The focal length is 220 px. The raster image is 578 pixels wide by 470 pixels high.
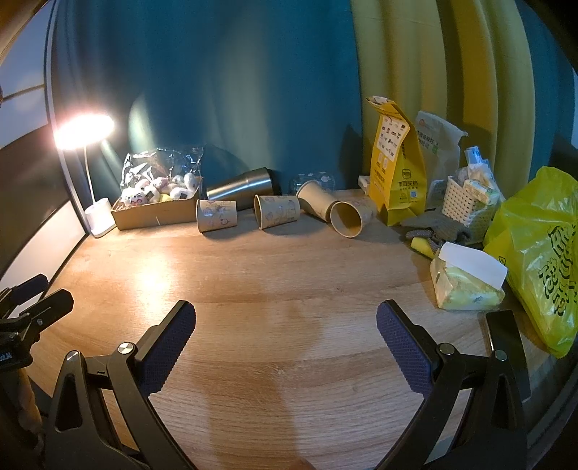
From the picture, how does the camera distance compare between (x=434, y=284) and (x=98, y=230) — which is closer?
(x=434, y=284)

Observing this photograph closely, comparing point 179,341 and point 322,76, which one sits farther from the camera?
point 322,76

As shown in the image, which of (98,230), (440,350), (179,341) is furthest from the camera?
(98,230)

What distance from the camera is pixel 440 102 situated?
417mm

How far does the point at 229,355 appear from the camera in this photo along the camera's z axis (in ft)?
0.798

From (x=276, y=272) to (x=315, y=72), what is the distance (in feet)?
1.510

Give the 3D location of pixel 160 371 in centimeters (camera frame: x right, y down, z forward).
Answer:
(-5.2, 5.5, 6.7)

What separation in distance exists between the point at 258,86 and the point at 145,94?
0.289 m

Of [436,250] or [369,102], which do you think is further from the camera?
[369,102]

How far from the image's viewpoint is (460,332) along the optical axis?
0.225 metres

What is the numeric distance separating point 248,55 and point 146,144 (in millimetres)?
345

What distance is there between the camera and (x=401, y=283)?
31.8 cm

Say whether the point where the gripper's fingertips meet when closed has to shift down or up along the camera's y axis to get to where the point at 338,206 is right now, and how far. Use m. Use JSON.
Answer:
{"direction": "up", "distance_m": 0.097}

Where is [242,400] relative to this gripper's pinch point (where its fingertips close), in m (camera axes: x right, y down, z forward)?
(-0.051, 0.146, 0.067)

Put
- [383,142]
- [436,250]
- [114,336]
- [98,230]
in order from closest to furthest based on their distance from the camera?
[114,336] → [436,250] → [383,142] → [98,230]

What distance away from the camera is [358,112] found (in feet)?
1.627

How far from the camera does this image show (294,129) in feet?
1.642

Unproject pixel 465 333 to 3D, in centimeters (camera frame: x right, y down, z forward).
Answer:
(25.9, 14.0, 22.1)

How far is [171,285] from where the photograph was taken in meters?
0.339

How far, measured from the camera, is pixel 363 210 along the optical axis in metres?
0.396

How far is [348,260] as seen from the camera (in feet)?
1.227

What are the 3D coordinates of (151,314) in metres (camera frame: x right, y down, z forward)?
(-0.216, 0.122, 0.288)

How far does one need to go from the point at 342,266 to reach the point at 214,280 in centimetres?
21.5

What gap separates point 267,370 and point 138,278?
0.300 m

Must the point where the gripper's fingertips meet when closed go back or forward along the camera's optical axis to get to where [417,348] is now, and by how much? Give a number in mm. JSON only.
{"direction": "back", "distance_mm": 62}

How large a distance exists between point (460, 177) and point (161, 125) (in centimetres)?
70.3

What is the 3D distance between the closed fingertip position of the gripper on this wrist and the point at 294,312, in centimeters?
17.9
